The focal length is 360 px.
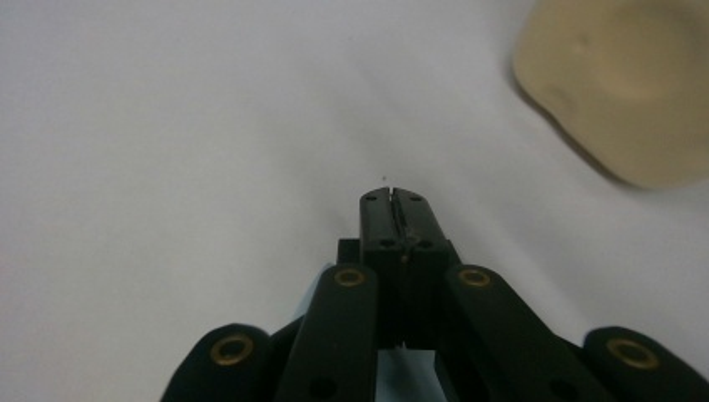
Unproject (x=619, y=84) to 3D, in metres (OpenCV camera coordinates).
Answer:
(0.082, -0.036, 0.112)

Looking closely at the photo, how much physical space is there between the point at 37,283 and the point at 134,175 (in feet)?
0.145

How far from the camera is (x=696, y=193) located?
139mm

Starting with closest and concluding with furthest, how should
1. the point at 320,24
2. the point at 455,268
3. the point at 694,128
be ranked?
the point at 455,268 < the point at 694,128 < the point at 320,24

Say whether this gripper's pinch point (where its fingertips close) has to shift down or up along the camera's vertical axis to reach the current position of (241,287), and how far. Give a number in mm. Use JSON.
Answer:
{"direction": "down", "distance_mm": 21}

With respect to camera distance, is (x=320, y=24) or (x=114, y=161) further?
(x=320, y=24)

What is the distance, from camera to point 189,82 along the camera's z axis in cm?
14.6

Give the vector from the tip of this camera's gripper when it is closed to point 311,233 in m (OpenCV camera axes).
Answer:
(-0.023, 0.005, 0.013)

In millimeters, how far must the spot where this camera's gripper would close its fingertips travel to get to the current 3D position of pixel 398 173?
30

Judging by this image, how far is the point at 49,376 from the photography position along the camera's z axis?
0.344ft

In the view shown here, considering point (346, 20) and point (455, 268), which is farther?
point (346, 20)

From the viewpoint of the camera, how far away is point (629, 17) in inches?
3.92

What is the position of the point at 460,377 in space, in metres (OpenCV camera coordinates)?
(0.019, 0.032, 0.066)

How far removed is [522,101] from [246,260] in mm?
126

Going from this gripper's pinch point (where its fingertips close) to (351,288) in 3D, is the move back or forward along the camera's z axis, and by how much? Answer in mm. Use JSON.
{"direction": "back", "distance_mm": 45}

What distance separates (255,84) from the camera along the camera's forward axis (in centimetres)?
14.7

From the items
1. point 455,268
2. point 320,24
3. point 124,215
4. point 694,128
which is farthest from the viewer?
point 320,24

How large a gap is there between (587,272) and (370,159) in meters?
0.085

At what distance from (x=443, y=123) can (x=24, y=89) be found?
0.165m

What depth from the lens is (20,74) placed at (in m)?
0.143

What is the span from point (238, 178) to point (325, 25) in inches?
3.19

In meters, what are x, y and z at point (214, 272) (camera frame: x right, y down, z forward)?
(-0.045, 0.023, 0.118)

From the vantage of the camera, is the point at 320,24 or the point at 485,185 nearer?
the point at 485,185

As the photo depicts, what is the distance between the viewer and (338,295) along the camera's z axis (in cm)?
6.5

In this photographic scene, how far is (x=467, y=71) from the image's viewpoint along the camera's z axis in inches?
6.12

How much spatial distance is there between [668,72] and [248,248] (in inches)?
5.28

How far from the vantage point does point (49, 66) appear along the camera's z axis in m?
0.145
